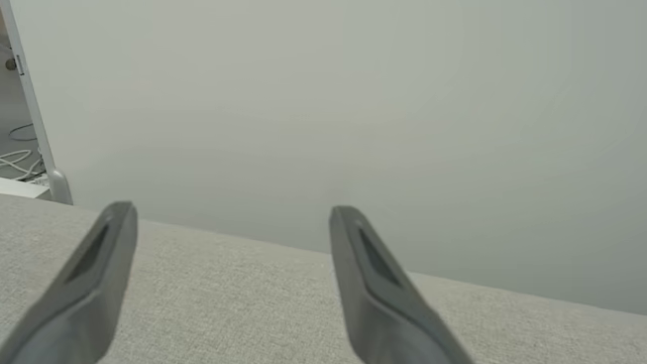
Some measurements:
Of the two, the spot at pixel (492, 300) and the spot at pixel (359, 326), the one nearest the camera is the spot at pixel (359, 326).
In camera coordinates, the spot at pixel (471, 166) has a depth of 0.568 meters.
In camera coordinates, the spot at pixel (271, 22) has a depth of 0.553 meters.
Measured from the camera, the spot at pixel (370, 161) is 0.601 meters away.
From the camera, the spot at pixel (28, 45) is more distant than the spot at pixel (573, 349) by 0.337 meters.
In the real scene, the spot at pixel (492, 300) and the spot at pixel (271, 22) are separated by 0.360 meters, point to point.
